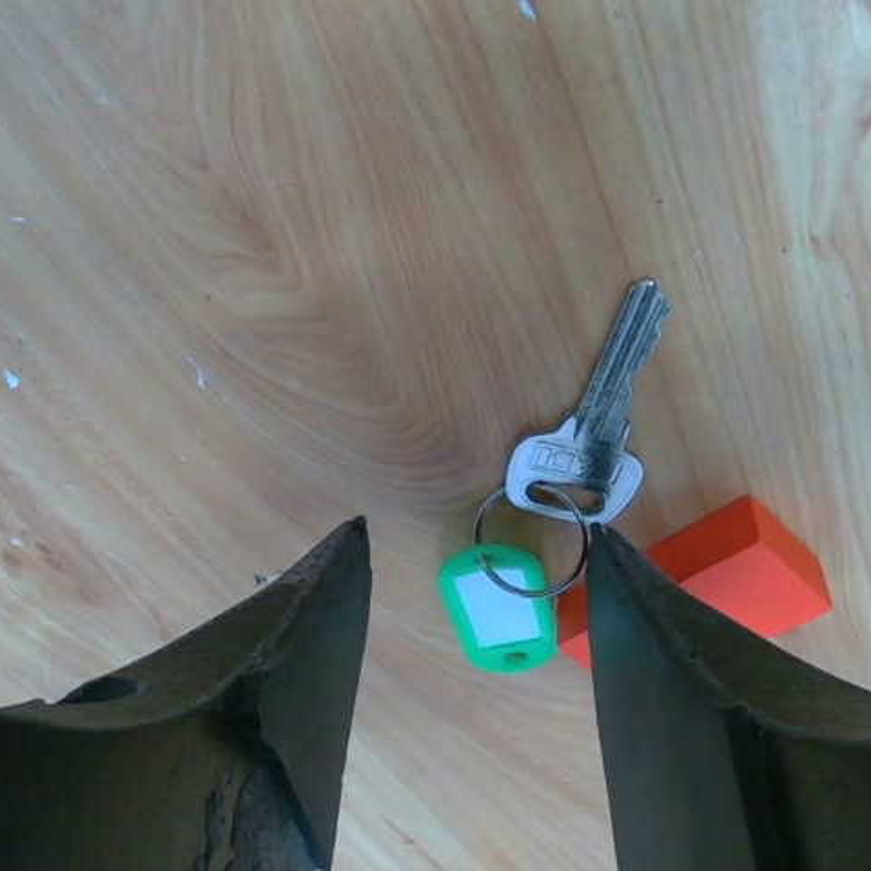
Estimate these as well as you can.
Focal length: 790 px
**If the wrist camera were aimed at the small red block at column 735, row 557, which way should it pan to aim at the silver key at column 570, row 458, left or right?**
left

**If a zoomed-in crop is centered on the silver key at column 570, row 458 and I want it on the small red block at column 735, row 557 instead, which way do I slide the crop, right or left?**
right

